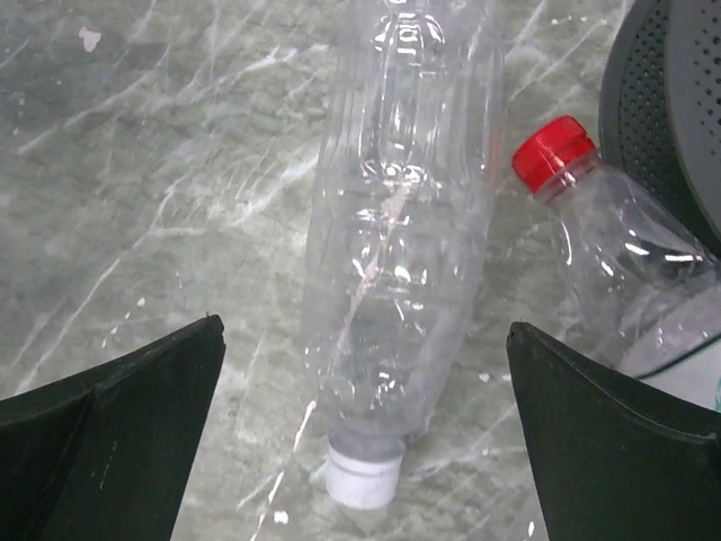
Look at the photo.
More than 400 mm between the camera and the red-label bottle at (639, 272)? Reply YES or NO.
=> NO
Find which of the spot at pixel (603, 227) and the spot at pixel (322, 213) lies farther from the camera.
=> spot at pixel (322, 213)
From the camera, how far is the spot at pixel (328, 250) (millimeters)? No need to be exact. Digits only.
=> 237
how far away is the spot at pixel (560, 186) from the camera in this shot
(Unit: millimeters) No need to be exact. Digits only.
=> 202
